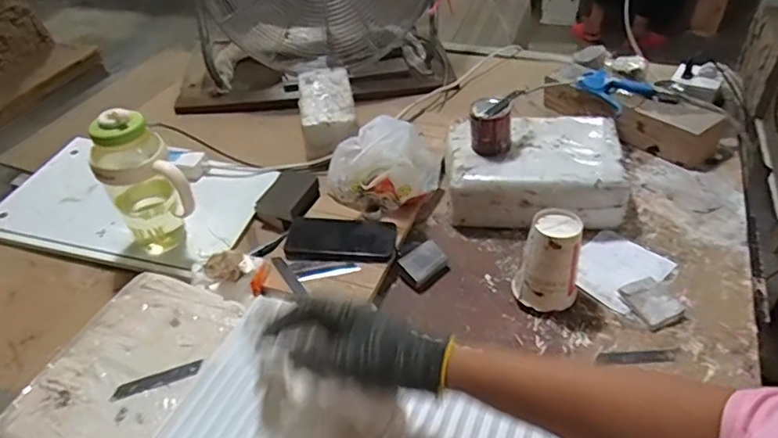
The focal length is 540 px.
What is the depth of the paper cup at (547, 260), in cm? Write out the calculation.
Edge pixels: (552, 208), (542, 312)
Actual span across the view ≈ 14.2 cm
Apparent span = √((552 − 542)² + (312 − 208)²) = 104 px
Distance = focal length × actual span / apparent span = 540 × 14.2 / 104 = 73.7 cm
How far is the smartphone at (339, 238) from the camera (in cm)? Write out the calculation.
Edge pixels: (286, 238), (396, 243)
Actual span across the view ≈ 17.4 cm
Apparent span = √((396 − 286)² + (243 − 238)²) = 110 px
Distance = focal length × actual span / apparent span = 540 × 17.4 / 110 = 85.4 cm
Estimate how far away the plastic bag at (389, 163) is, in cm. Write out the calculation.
Edge pixels: (328, 165), (441, 165)
Actual span across the view ≈ 19.2 cm
Apparent span = 441 − 328 = 113 px
Distance = focal length × actual span / apparent span = 540 × 19.2 / 113 = 91.8 cm
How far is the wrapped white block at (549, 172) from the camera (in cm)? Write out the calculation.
Edge pixels: (445, 174), (627, 175)
Actual span across the view ≈ 30.2 cm
Apparent span = √((627 − 445)² + (175 − 174)²) = 182 px
Distance = focal length × actual span / apparent span = 540 × 30.2 / 182 = 89.6 cm
